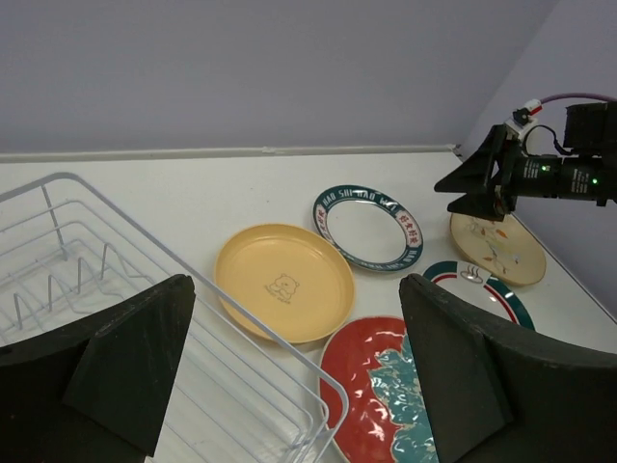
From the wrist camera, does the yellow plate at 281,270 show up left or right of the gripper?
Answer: I'd say left.
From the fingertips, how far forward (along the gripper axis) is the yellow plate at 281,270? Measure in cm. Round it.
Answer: Around 22 cm forward.
